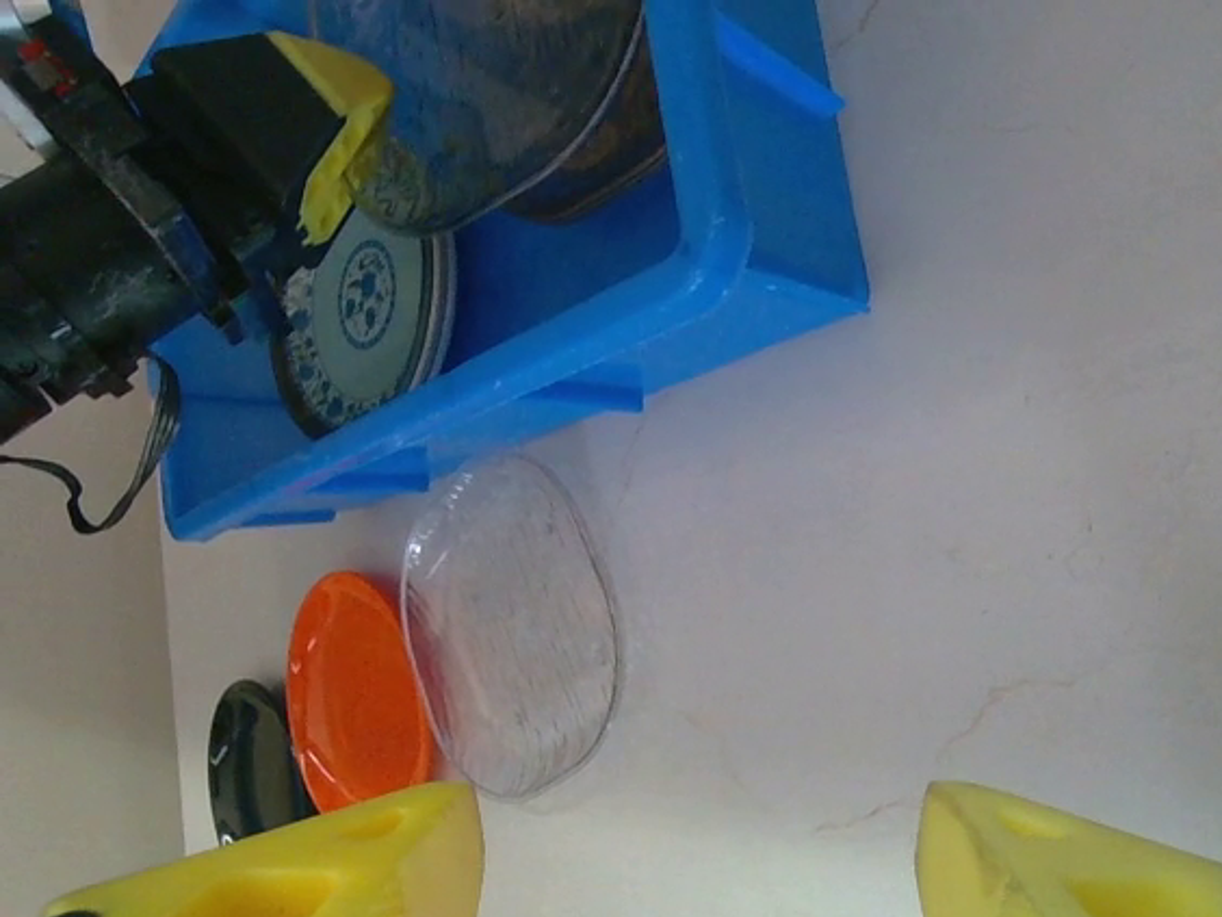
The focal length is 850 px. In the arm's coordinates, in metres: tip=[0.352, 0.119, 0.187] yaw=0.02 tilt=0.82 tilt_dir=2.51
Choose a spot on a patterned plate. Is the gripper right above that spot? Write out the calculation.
Patterned plate: pixel (369, 337)
Spot straight below the gripper: (1119, 643)
Offset right in the image ≈ -0.341 m
Offset up in the image ≈ 0.121 m
Image right, in the arm's axes = (cos(yaw), sin(yaw)) = (cos(0.02), sin(0.02)) = (1.000, 0.020)
Image up, in the arm's axes = (-sin(yaw), cos(yaw)) = (-0.020, 1.000)
Move = offset right * image right + offset up * image up = -0.341 * (1.000, 0.020) + 0.121 * (-0.020, 1.000) = (-0.343, 0.114) m
New position = tip + move = (0.352, 0.119) + (-0.343, 0.114) = (0.009, 0.233) m
Distance to move = sqrt((-0.343)^2 + 0.114^2) = 0.361 m
Lined up (within 0.02 m)? 0.361 >= 0.02, so no
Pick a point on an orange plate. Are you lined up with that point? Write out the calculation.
Orange plate: pixel (358, 725)
Spot straight below the gripper: (1119, 643)
Offset right in the image ≈ -0.395 m
Offset up in the image ≈ -0.088 m
Image right, in the arm's axes = (cos(yaw), sin(yaw)) = (cos(0.02), sin(0.02)) = (1.000, 0.020)
Image up, in the arm's axes = (-sin(yaw), cos(yaw)) = (-0.020, 1.000)
Move = offset right * image right + offset up * image up = -0.395 * (1.000, 0.020) + (-0.088) * (-0.020, 1.000) = (-0.393, -0.096) m
New position = tip + move = (0.352, 0.119) + (-0.393, -0.096) = (-0.041, 0.023) m
Distance to move = sqrt((-0.393)^2 + (-0.096)^2) = 0.405 m
Lined up (within 0.02 m)? 0.405 >= 0.02, so no
